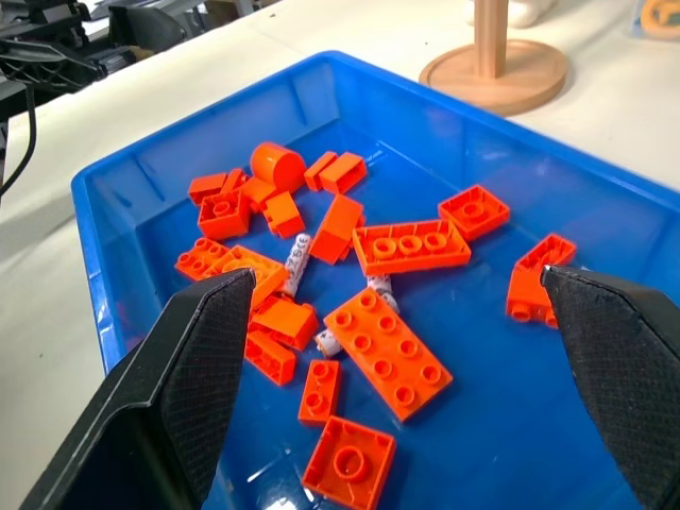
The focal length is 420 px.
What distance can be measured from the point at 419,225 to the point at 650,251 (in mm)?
108

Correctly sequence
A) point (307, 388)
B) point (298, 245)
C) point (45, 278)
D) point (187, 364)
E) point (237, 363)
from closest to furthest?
point (187, 364), point (237, 363), point (307, 388), point (298, 245), point (45, 278)

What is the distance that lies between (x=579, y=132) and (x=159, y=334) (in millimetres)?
319

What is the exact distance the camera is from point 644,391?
0.222ft

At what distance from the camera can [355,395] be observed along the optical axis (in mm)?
196

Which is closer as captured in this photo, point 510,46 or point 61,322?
point 61,322

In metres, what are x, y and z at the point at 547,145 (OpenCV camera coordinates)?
(0.101, -0.052, 0.203)

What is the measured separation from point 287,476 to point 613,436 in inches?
5.45

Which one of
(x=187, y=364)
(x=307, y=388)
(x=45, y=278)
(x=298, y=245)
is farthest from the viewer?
(x=45, y=278)

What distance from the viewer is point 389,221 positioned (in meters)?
0.269

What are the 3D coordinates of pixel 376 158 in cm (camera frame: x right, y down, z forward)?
(2.9, -7.1, 32.2)

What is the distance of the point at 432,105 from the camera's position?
0.838 feet

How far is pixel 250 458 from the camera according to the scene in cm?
18.4

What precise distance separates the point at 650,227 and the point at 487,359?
0.089 meters

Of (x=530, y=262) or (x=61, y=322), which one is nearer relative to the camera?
(x=530, y=262)

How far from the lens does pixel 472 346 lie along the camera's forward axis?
19.6cm

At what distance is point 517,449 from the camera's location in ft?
0.528

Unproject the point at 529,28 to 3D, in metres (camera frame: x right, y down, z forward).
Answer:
(0.200, -0.234, 0.437)

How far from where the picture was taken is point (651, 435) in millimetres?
66

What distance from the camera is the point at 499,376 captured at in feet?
0.599

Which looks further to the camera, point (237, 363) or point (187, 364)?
point (237, 363)

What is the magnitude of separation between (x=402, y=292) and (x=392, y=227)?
0.123 feet

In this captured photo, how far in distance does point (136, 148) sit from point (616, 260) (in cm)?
31.3
